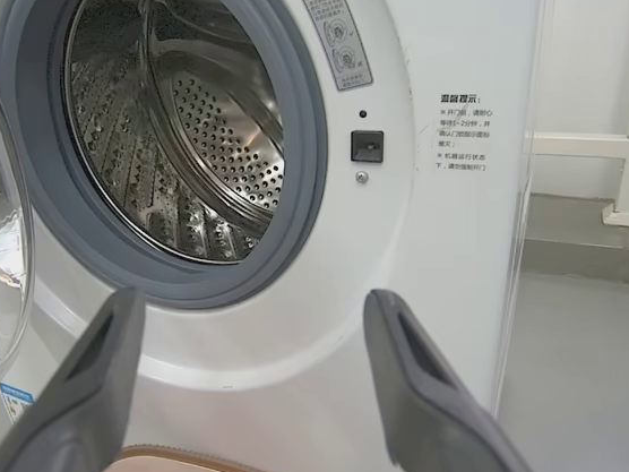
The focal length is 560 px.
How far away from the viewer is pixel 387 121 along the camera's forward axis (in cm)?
36.0

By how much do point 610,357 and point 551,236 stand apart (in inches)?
10.00

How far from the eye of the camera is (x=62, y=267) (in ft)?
1.746

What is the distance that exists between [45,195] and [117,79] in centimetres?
23.3

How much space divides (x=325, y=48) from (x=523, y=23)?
0.115 metres

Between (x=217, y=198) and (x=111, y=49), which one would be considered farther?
(x=217, y=198)

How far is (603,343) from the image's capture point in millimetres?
931

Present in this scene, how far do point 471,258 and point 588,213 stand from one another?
870mm

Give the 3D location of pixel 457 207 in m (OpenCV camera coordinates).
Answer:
(0.084, -0.018, 0.352)

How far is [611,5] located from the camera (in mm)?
997

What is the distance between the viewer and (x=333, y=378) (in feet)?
1.459

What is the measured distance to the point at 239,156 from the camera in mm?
750

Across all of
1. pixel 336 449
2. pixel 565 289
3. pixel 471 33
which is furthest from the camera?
pixel 565 289

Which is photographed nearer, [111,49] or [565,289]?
[111,49]

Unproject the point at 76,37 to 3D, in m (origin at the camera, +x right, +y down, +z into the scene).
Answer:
(-0.230, -0.192, 0.498)

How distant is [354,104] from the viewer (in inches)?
14.31

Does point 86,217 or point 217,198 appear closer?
point 86,217

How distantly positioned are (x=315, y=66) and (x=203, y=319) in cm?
25.1

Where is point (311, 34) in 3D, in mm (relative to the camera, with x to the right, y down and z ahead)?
(-3, -129, 351)

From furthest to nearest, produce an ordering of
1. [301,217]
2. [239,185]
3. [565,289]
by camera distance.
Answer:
[565,289] > [239,185] > [301,217]

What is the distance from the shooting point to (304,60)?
362 millimetres

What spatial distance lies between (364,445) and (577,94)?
864 millimetres

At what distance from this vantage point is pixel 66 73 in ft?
1.661
